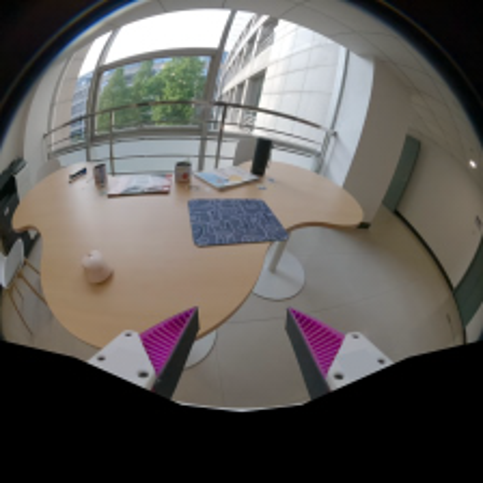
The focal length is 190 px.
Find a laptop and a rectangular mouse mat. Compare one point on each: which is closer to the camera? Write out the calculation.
Laptop: at (231, 177), depth ≈ 88.1 cm
Rectangular mouse mat: at (236, 221), depth ≈ 61.7 cm
Comparison: 61.7 < 88.1
Closer to the camera: rectangular mouse mat
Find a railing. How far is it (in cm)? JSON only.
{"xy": [216, 119], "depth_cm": 173.3}
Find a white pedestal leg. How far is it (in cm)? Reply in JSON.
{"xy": [283, 270], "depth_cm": 153.2}
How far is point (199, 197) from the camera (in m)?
0.707
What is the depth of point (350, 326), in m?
1.170
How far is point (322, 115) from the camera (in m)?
2.039
